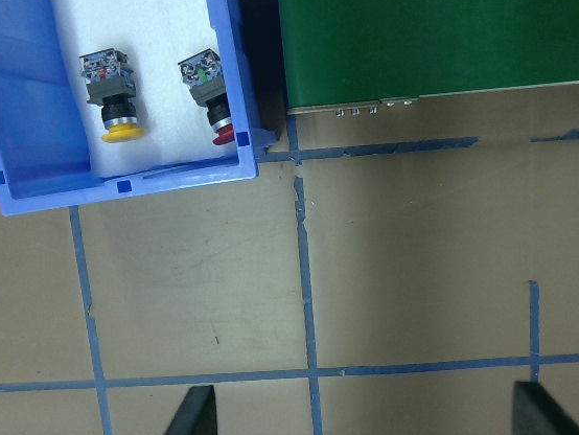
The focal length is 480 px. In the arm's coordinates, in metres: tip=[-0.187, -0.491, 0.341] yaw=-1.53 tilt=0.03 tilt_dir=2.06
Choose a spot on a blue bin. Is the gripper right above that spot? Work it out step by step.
Blue bin: at (122, 186)
Spot straight below the gripper: (346, 234)
Gap right in the image ≈ -0.172 m
Gap up in the image ≈ 0.061 m
Image right, in the arm's axes = (cos(yaw), sin(yaw)) = (cos(-1.53), sin(-1.53)) = (0.041, -0.999)
Image up, in the arm's axes = (-sin(yaw), cos(yaw)) = (0.999, 0.041)
Move = gap right × image right + gap up × image up = -0.172 × (0.041, -0.999) + 0.061 × (0.999, 0.041) = (0.054, 0.174) m
Goal = tip + move = (-0.187, -0.491) + (0.054, 0.174) = (-0.133, -0.317) m
Length of the move = √(0.054² + 0.174²) = 0.182 m
Lined up (within 0.02 m)? 0.182 ≥ 0.02, so no
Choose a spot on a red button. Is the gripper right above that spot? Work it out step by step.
Red button: at (210, 94)
Spot straight below the gripper: (346, 234)
Gap right in the image ≈ -0.119 m
Gap up in the image ≈ 0.137 m
Image right, in the arm's axes = (cos(yaw), sin(yaw)) = (cos(-1.53), sin(-1.53)) = (0.041, -0.999)
Image up, in the arm's axes = (-sin(yaw), cos(yaw)) = (0.999, 0.041)
Move = gap right × image right + gap up × image up = -0.119 × (0.041, -0.999) + 0.137 × (0.999, 0.041) = (0.132, 0.124) m
Goal = tip + move = (-0.187, -0.491) + (0.132, 0.124) = (-0.055, -0.367) m
Length of the move = √(0.132² + 0.124²) = 0.181 m
Lined up (within 0.02 m)? 0.181 ≥ 0.02, so no
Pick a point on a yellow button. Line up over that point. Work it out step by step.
Yellow button: at (109, 94)
Spot straight below the gripper: (346, 234)
Gap right in the image ≈ -0.210 m
Gap up in the image ≈ 0.140 m
Image right, in the arm's axes = (cos(yaw), sin(yaw)) = (cos(-1.53), sin(-1.53)) = (0.041, -0.999)
Image up, in the arm's axes = (-sin(yaw), cos(yaw)) = (0.999, 0.041)
Move = gap right × image right + gap up × image up = -0.210 × (0.041, -0.999) + 0.140 × (0.999, 0.041) = (0.131, 0.216) m
Goal = tip + move = (-0.187, -0.491) + (0.131, 0.216) = (-0.056, -0.275) m
Length of the move = √(0.131² + 0.216²) = 0.253 m
Lined up to begin with (within 0.02 m)? 0.253 ≥ 0.02, so no
